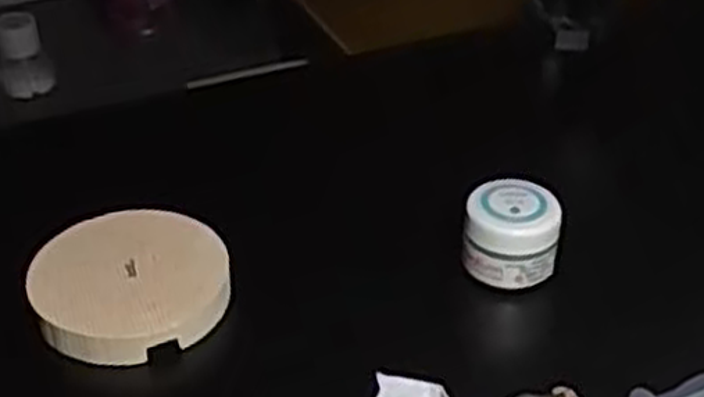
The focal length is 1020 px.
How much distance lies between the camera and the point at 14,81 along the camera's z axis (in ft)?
3.05

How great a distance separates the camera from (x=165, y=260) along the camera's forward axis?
1.174 ft

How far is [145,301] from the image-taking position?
0.34 meters

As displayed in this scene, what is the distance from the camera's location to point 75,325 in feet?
1.09

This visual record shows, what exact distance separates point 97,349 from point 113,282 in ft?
0.10

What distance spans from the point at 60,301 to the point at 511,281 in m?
0.15

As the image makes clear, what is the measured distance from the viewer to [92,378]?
33.9cm

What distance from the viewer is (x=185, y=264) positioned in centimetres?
35.7

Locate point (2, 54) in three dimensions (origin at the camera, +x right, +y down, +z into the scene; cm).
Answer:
(-31.6, -13.0, 91.4)

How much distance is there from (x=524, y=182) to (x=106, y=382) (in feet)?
0.53

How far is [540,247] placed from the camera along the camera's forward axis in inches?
13.89

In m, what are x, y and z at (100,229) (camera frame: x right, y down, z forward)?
(-0.093, 0.012, 0.373)

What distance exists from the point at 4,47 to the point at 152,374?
65.1 centimetres

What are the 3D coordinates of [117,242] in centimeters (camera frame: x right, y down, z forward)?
(-8.5, 1.6, 36.7)

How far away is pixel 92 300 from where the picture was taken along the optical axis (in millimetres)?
342

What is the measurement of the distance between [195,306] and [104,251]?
0.05m

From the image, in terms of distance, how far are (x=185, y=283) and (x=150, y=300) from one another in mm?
13

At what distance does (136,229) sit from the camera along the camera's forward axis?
37.6 centimetres
